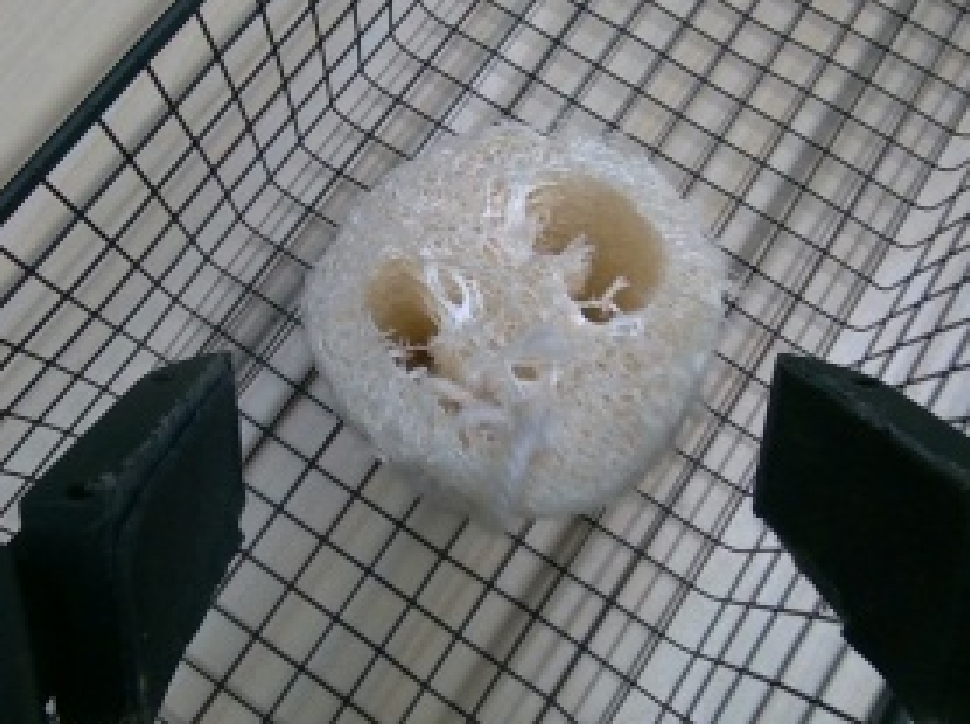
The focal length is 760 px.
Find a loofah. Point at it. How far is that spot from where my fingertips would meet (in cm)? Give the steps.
Where the fingertips would meet: at (503, 397), depth ~ 11.2 cm
Loofah: at (513, 292), depth ~ 10.8 cm
Forward = object depth - fingertip depth = 10.8 - 11.2 = -0.4 cm
Right of the fingertips ~ 0.1 cm
Down from the fingertips ~ -1.5 cm
Straight-line distance = sqrt(forward**2 + right**2 + down**2) = sqrt((-0.4)**2 + 0.1**2 + (-1.5)**2) = 1.6 cm
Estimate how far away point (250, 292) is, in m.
0.19
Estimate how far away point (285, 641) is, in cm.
17.2
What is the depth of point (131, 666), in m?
0.07
